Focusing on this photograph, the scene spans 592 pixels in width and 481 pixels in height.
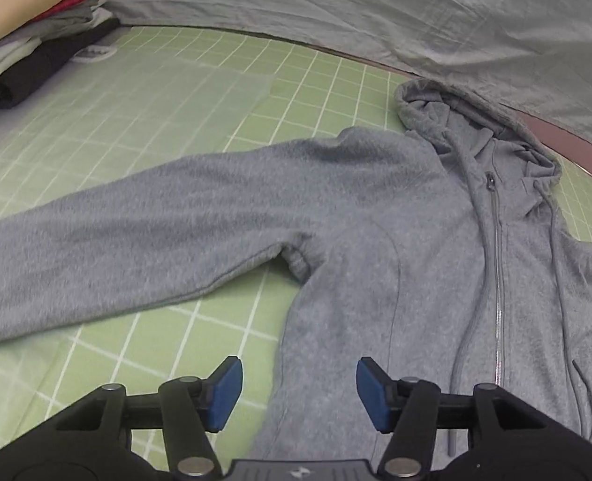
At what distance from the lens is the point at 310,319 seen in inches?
9.14

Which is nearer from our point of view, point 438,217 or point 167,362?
point 167,362

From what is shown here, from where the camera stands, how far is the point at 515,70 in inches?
17.50

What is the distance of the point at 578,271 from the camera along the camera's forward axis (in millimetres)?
315

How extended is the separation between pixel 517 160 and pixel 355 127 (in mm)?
273

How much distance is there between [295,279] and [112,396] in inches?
7.61

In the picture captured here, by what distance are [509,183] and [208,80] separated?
39.6cm

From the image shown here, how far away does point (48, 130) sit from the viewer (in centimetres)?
32.1

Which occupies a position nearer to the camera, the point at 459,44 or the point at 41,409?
the point at 41,409

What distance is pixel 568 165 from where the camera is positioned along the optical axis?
19.68 inches

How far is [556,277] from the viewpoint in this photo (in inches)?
12.35

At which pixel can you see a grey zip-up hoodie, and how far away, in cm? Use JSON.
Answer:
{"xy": [375, 232], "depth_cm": 28.3}

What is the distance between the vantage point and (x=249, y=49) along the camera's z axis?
1.551ft

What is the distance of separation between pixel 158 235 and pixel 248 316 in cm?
9.7

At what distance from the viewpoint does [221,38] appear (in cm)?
48.5

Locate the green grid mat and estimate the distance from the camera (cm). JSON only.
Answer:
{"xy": [301, 101], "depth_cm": 40.7}

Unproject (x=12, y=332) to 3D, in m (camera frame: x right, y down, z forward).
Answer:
(-0.216, 0.062, 0.194)

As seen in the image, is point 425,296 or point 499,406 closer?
point 499,406

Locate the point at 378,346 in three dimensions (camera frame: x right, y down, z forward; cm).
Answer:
(5.8, 7.3, 23.1)
